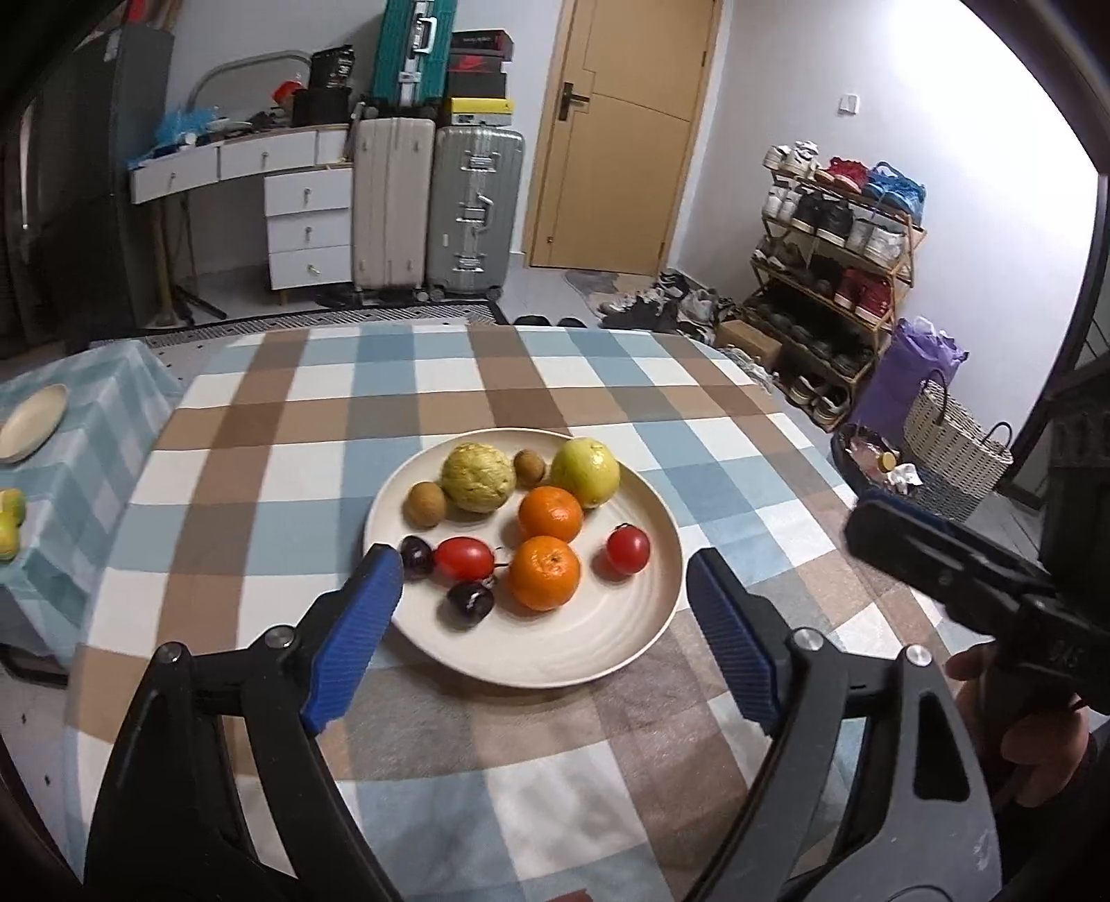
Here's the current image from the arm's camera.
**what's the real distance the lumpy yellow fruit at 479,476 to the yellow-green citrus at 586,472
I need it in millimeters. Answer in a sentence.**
The direct distance between the lumpy yellow fruit at 479,476 and the yellow-green citrus at 586,472 works out to 92 mm.

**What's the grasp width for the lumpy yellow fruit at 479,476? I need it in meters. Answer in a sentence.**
A gripper closing on the lumpy yellow fruit at 479,476 needs an opening of about 0.060 m.

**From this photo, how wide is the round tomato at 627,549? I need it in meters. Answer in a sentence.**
For the round tomato at 627,549, the width is 0.039 m.

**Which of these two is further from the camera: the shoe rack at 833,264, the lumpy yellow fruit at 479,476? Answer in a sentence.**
Checking the shoe rack at 833,264 against the lumpy yellow fruit at 479,476, the farther from the camera turns out to be the shoe rack.

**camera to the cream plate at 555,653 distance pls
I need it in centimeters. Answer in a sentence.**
The distance between the lens and the cream plate at 555,653 is 27.7 cm.

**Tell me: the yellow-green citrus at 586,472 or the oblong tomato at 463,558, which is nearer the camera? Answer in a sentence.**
Between the oblong tomato at 463,558 and the yellow-green citrus at 586,472, the nearer to the camera turns out to be the oblong tomato.

